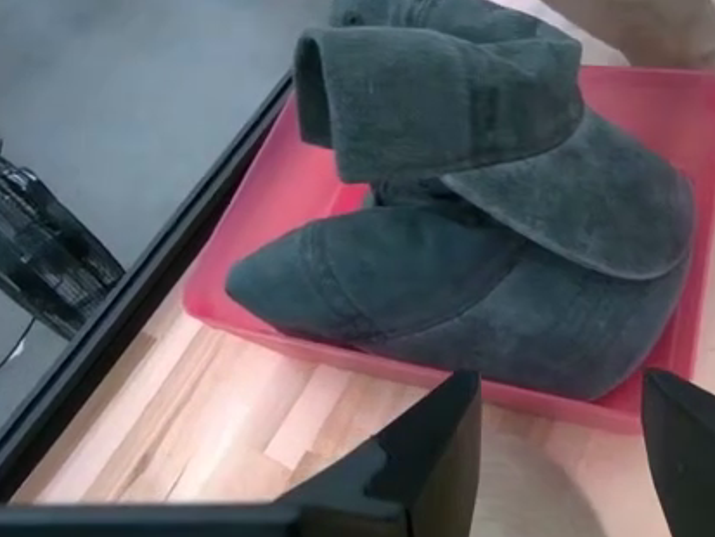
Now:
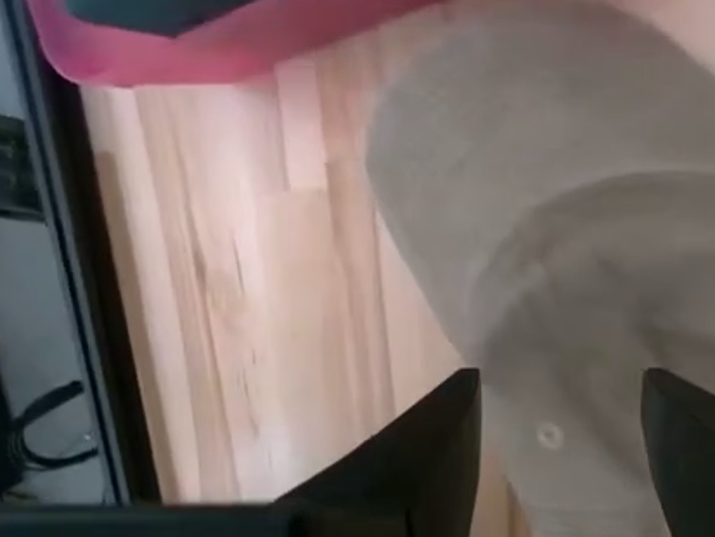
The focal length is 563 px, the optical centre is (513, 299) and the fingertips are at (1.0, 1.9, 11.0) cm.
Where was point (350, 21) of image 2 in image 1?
[390, 373]
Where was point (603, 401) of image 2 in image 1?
out of view
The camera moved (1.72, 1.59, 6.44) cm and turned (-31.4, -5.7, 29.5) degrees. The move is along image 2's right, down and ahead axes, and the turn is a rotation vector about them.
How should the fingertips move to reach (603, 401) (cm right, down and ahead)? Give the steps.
Match in image 1: out of view, so can't triangulate
Depth by eye ≈ 18.0 cm
Right of the camera = (x − centre x) × depth ÷ focal length = (603 − 513) × 18.0 ÷ 563 = 2.9 cm
Down from the camera = (y − centre y) × depth ÷ focal length = (401 − 299) × 18.0 ÷ 563 = 3.3 cm
Offset = (right, down, depth) − fingertips = (2.9, 3.3, 18.0) − (1.0, 1.9, 11.0) = (1.9, 1.4, 7.0) cm
Would the fingertips close on that exact spot? no
